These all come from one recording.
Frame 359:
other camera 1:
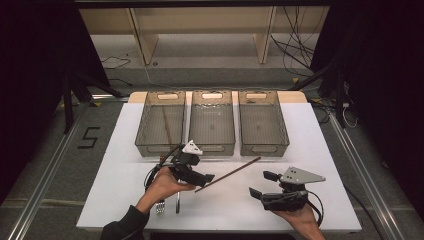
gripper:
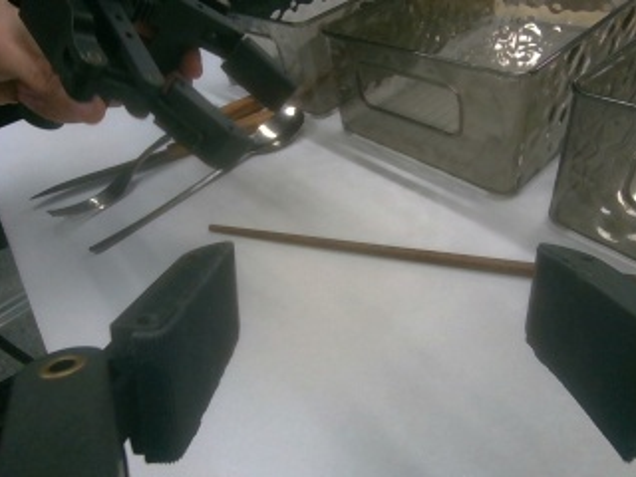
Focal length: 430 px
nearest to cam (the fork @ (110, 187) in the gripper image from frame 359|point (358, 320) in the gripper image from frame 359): point (358, 320) in the gripper image from frame 359
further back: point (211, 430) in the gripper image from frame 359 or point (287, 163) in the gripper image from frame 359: point (287, 163) in the gripper image from frame 359
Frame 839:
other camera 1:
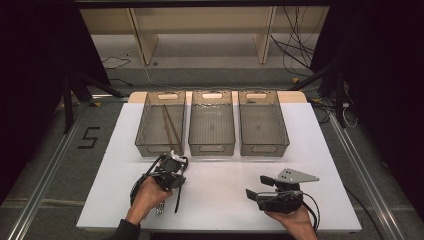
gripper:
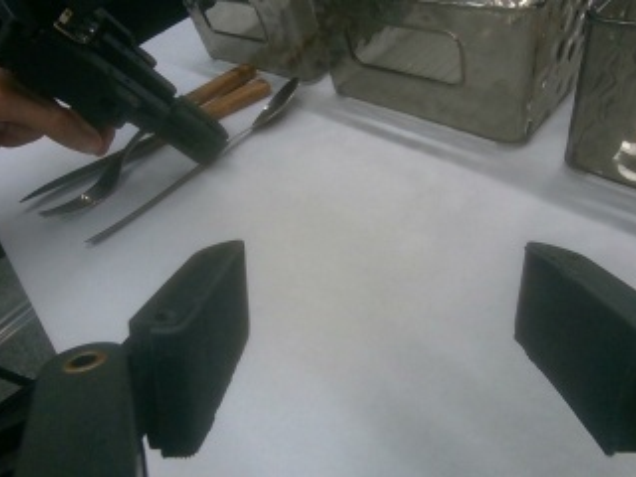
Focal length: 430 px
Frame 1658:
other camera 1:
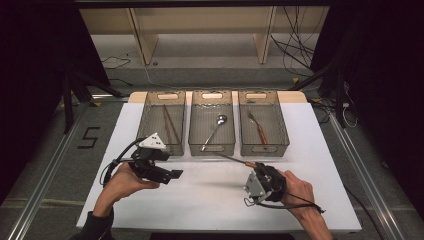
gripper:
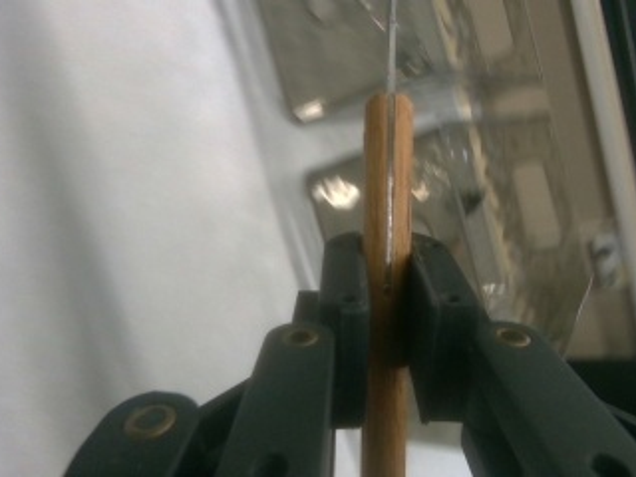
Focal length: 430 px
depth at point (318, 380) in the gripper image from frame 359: 0.191 metres
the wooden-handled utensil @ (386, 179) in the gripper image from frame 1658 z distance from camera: 0.091 metres
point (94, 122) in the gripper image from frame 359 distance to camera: 0.258 metres
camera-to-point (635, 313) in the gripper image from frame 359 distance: 0.067 metres
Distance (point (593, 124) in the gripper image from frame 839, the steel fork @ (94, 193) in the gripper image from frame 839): 0.312 metres
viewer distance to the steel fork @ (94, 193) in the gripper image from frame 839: 0.316 metres
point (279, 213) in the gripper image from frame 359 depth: 0.281 metres
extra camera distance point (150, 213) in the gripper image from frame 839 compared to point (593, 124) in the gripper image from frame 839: 0.099 metres
